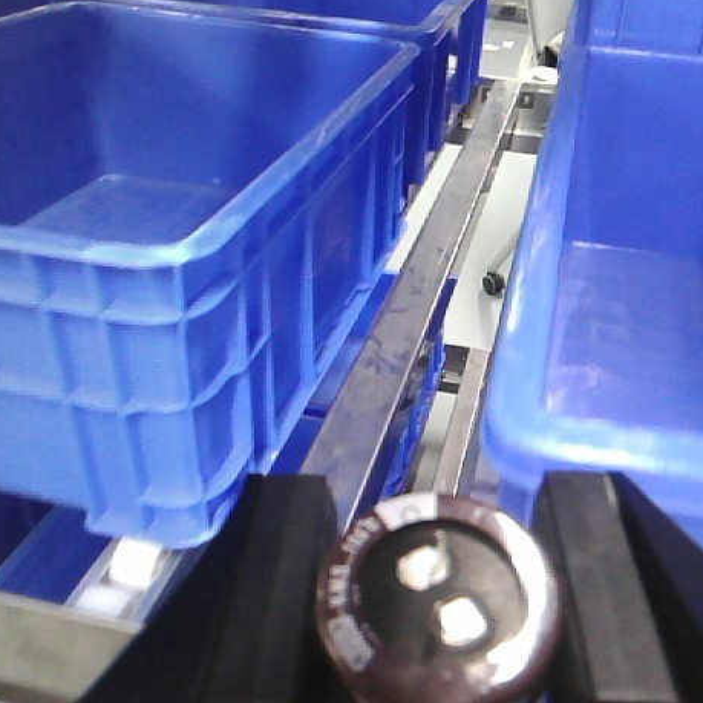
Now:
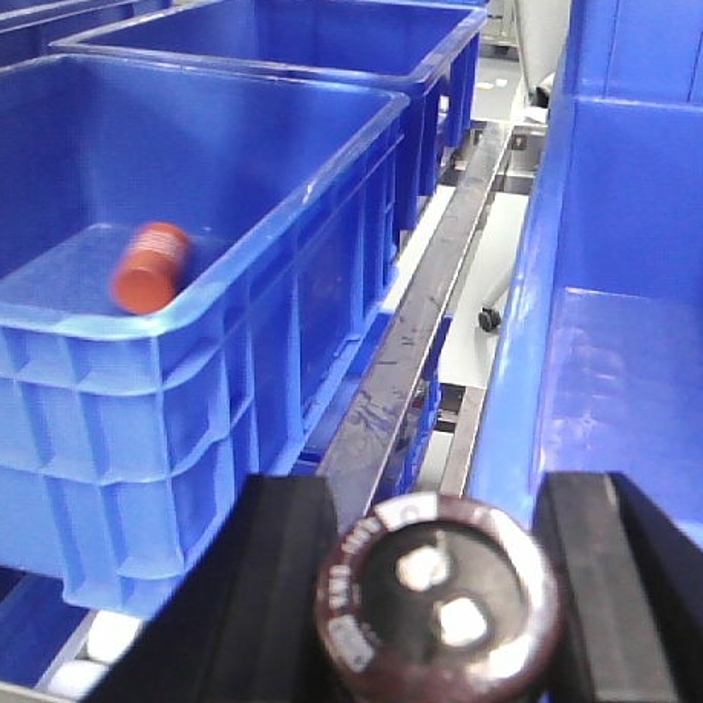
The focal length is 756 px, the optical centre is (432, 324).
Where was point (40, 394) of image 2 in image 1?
[65, 323]
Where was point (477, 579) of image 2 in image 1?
moved
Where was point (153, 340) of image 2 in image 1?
[177, 269]
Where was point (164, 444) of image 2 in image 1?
[186, 374]
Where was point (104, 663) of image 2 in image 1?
[126, 590]
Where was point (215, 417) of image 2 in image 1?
[233, 351]
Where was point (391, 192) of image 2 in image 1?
[400, 143]
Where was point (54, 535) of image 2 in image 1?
[78, 463]
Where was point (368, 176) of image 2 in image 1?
[379, 124]
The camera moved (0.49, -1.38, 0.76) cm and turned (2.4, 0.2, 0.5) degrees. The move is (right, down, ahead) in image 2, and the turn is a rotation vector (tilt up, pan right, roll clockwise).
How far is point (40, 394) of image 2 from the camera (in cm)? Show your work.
Match in image 1: (65, 323)
Lens distortion: small
Without the rotation = (65, 323) rotated by (-2.4, -0.2, -0.5) degrees = (62, 358)
Parallax in y = 358 - 394 = -36 px
Pixels from centre = 358 - 324 = 34 px
Depth = (focal length * move down - pixels from centre * move ahead) / parallax = (756 * (-1.38) - 34 * 0.76) / (-36) = (-1043.28 - 25.84) / (-36) = -1069.12 / (-36) = 29.7 cm
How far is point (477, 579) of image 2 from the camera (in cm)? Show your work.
Match in image 1: it moved, so can't triangulate
Estimated depth ≈ 8.9 cm
